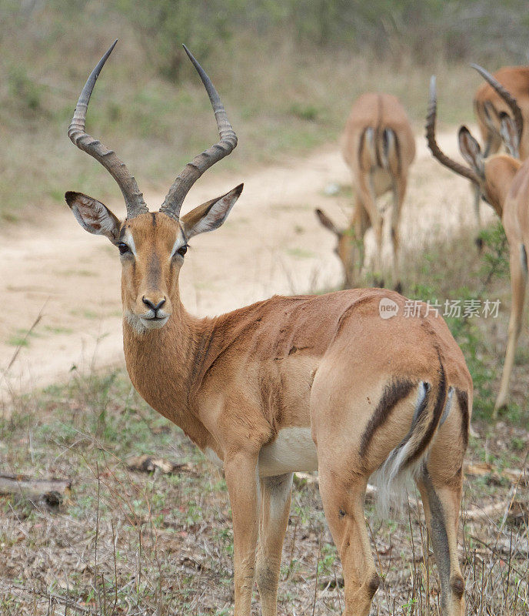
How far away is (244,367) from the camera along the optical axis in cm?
698

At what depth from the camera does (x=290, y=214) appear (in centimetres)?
2286

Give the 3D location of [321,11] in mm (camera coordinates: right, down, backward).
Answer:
(1525, -7976, -43594)

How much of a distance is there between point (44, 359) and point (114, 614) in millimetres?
6490

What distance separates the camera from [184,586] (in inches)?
300

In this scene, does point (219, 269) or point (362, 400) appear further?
point (219, 269)

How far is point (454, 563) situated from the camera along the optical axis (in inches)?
233

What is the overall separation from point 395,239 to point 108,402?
7403mm

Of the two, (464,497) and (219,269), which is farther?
(219,269)

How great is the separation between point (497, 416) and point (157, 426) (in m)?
2.73

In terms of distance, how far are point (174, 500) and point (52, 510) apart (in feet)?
2.40

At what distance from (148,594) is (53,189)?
1326 cm

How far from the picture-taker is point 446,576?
5.95 meters

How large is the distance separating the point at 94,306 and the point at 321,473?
10.1 m

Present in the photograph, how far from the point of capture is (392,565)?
8.36 metres

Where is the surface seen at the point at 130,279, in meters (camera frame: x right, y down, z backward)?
(-0.61, -0.13, -7.30)

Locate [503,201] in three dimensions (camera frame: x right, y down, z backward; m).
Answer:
(1.99, -0.89, -13.44)

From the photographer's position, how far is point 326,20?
43.4 meters

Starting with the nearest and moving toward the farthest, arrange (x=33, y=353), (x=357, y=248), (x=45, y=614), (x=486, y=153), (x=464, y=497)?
(x=45, y=614), (x=464, y=497), (x=33, y=353), (x=357, y=248), (x=486, y=153)

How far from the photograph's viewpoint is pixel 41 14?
32.6 m

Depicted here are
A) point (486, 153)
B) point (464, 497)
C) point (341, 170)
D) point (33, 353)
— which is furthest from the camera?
point (341, 170)

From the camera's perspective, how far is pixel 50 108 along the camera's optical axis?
25.2 m

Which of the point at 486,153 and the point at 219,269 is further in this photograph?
the point at 486,153
